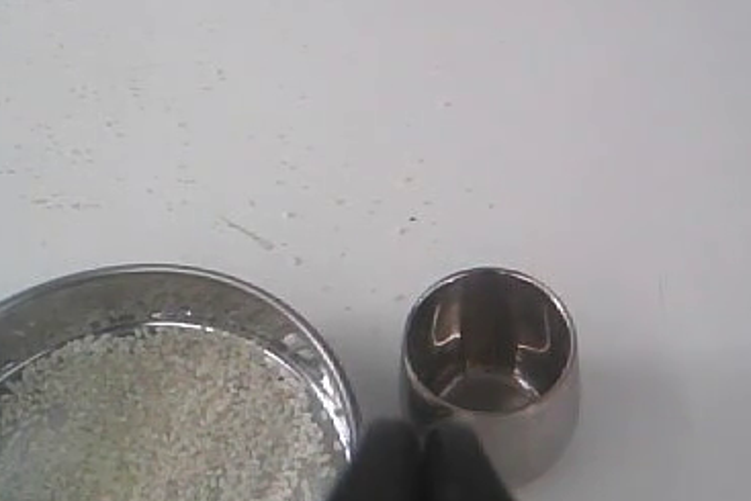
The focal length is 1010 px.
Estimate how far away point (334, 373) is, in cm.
42.8
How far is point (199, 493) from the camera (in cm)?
43.3
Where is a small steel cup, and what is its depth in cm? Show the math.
Pixel: (490, 350)
Opposite edges: (411, 309), (576, 417)
Size in the image = √((576 - 411)² + (417 - 309)²) = 197 px
Physical size ≈ 7.9 cm
Depth = focal length · physical size / size in the image = 1010 · 7.9 / 197 = 40.5 cm
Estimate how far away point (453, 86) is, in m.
0.585
